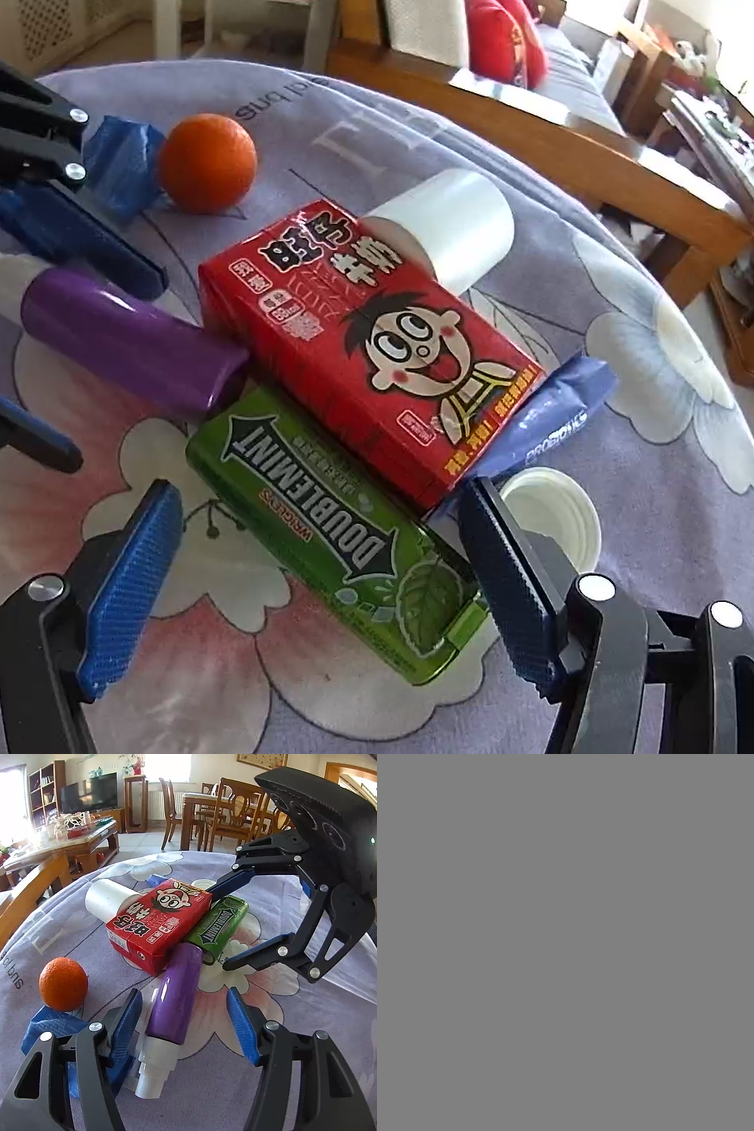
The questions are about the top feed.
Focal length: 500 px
<question>Could you tell me whether the green gum box @ <336, 519> would fit into a gap 4.7 cm wide? Return a boolean.</question>
<answer>true</answer>
<question>distance camera the bottle @ <130, 344>
A rough figure will do.</question>
<answer>13 cm</answer>
<question>Next, the distance between the bottle @ <130, 344> and the green gum box @ <336, 519>. A rough figure will do.</question>
<answer>7 cm</answer>
